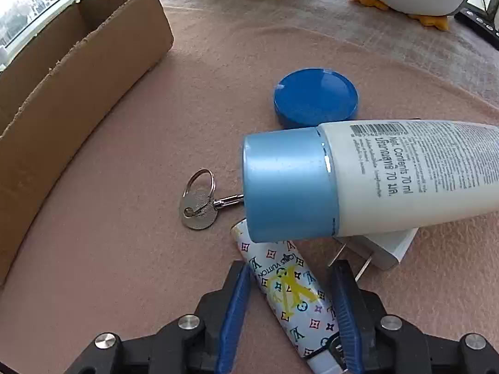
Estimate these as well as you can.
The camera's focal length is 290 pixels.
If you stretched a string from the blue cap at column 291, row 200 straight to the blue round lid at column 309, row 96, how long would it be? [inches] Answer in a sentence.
distance from the blue cap at column 291, row 200 to the blue round lid at column 309, row 96 is roughly 3.7 inches
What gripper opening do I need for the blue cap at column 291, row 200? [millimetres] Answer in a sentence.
The blue cap at column 291, row 200 measures 28 millimetres across.
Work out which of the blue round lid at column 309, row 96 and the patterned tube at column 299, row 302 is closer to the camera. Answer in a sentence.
Of the blue round lid at column 309, row 96 and the patterned tube at column 299, row 302, the shallower in depth is the patterned tube.
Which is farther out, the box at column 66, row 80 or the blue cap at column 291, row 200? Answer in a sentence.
Between the box at column 66, row 80 and the blue cap at column 291, row 200, the greater distance from the camera belongs to the box.
